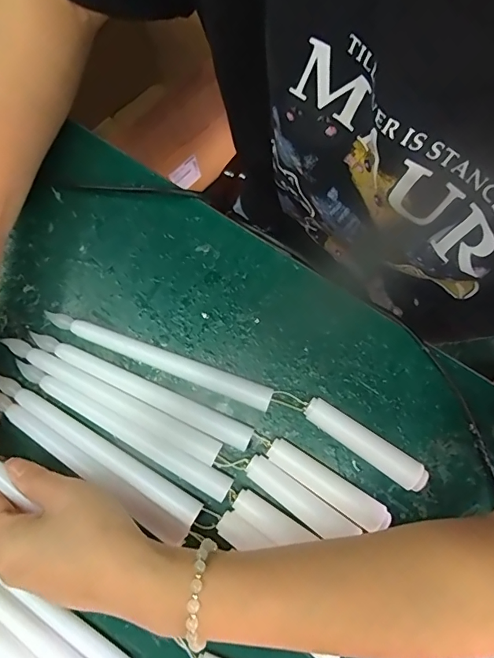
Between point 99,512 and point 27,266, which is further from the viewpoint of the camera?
point 27,266

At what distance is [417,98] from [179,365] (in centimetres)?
21.5

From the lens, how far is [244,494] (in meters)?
0.295

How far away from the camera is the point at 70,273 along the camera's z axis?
1.081 feet

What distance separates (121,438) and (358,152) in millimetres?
249

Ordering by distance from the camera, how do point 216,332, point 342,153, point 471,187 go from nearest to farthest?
point 471,187
point 342,153
point 216,332

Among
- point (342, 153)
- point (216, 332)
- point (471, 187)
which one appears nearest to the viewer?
point (471, 187)

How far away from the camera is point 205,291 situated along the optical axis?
1.073ft

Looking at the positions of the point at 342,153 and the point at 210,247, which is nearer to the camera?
the point at 342,153

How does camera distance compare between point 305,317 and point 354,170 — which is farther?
point 305,317

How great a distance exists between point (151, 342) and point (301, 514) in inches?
6.22

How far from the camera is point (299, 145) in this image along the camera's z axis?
309mm

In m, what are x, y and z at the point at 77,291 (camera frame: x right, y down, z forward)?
(-0.127, -0.028, 0.327)

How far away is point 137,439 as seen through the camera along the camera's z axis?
0.305 meters

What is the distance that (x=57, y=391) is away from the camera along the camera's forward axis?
307 mm

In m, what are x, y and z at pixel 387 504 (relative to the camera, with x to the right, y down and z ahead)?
(0.097, 0.121, 0.301)

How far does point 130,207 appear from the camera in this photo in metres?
0.338

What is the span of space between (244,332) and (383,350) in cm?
10.2

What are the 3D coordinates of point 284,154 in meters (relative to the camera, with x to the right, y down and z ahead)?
(0.029, -0.135, 0.340)

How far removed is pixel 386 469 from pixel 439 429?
0.171 feet

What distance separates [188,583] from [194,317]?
0.173m

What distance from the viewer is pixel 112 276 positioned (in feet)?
1.081

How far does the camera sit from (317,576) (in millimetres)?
218
